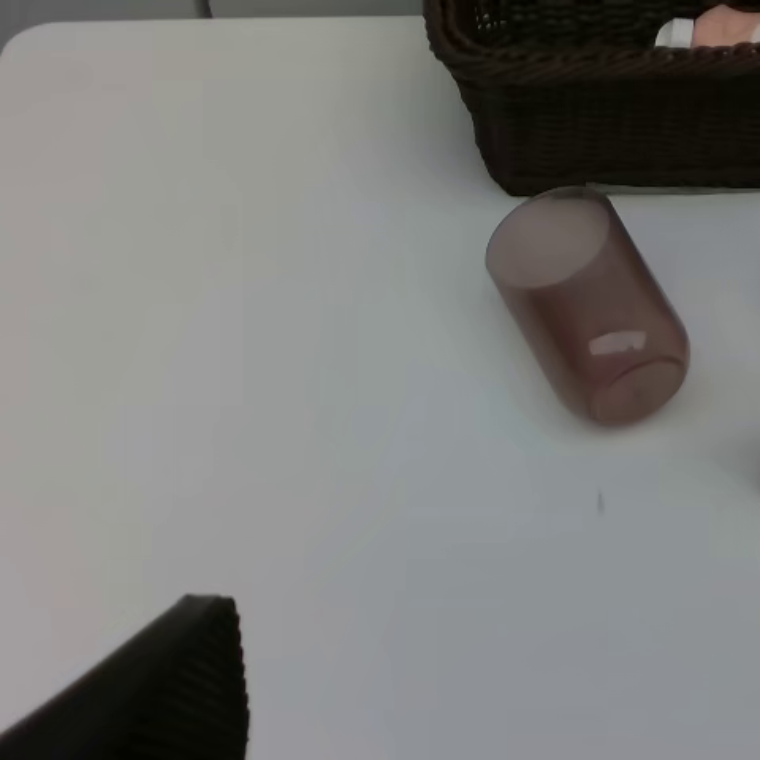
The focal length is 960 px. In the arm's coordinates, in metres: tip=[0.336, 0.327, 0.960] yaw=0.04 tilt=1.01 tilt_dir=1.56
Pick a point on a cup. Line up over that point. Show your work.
Cup: pixel (589, 328)
Spot straight below the gripper: below the picture
Error right in the picture ≈ 0.047 m
Error up in the picture ≈ 0.205 m
Picture right, in the arm's axes = (cos(yaw), sin(yaw)) = (cos(0.04), sin(0.04)) = (0.999, 0.040)
Picture up, in the arm's axes = (-sin(yaw), cos(yaw)) = (-0.040, 0.999)
Move = error right × picture right + error up × picture up = 0.047 × (0.999, 0.040) + 0.205 × (-0.040, 0.999) = (0.039, 0.207) m
New position = tip + move = (0.336, 0.327) + (0.039, 0.207) = (0.375, 0.534) m
Distance to move = √(0.039² + 0.207²) = 0.211 m
Lined up to begin with (within 0.02 m)? 0.211 ≥ 0.02, so no
